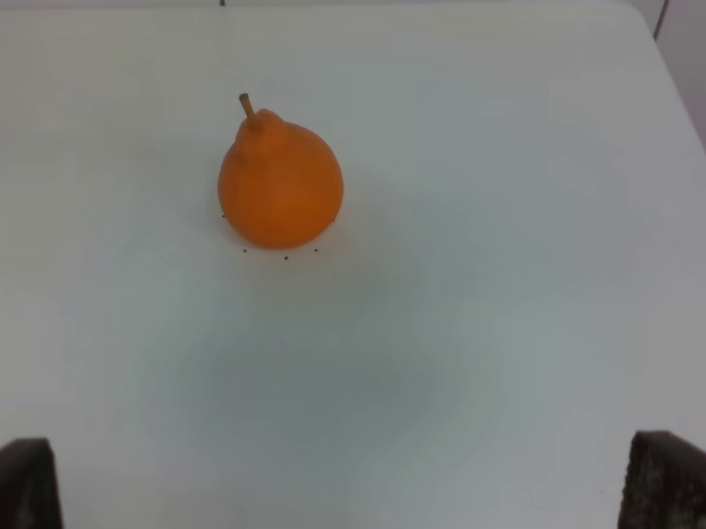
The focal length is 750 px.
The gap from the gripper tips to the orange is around thirty-four centimetres.
